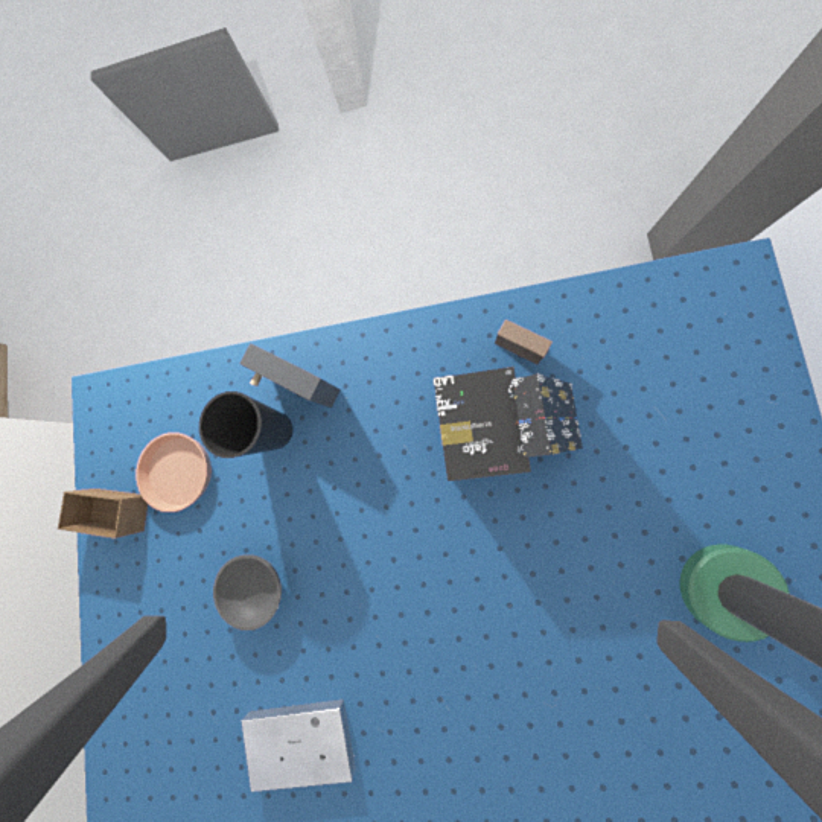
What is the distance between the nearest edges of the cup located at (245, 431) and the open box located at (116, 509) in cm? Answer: about 16.6 cm
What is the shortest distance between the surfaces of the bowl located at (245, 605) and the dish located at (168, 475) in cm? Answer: about 8.9 cm
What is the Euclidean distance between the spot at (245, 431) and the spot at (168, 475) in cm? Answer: about 13.8 cm
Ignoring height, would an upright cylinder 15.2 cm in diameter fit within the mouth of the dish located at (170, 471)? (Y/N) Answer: N
